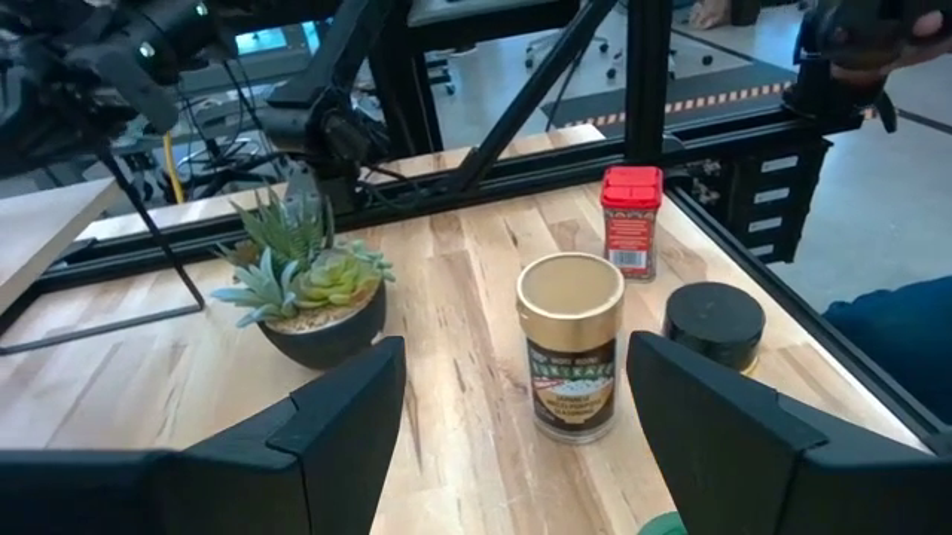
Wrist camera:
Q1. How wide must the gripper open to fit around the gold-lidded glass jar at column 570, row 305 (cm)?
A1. About 4.9 centimeters.

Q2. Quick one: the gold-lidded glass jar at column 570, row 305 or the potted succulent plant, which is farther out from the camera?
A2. Probably the potted succulent plant.

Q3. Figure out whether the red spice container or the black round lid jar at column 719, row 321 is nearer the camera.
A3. The black round lid jar.

